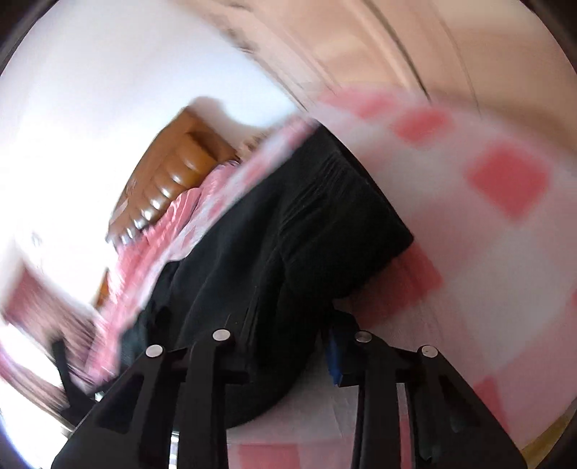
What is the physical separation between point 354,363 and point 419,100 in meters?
0.270

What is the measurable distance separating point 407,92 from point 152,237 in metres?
1.774

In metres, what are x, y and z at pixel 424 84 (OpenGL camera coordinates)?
(0.161, 0.185, -0.181)

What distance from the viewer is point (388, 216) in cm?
10.5

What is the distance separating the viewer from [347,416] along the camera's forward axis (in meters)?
0.088

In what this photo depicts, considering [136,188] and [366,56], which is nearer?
[366,56]

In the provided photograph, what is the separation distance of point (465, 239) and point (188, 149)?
1.821 m

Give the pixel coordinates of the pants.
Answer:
[289,231]

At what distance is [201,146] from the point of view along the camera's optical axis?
60.73 inches

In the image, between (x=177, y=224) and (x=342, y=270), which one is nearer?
(x=342, y=270)

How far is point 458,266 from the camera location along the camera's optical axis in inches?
3.65

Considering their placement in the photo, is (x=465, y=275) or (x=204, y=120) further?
(x=204, y=120)

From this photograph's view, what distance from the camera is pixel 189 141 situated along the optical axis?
1.486 metres

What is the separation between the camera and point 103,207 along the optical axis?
5.923 ft

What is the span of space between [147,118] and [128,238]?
1.161 m

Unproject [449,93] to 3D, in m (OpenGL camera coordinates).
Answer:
(0.170, 0.156, -0.152)

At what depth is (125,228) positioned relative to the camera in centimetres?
188.2

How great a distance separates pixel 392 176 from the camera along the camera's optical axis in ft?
0.529
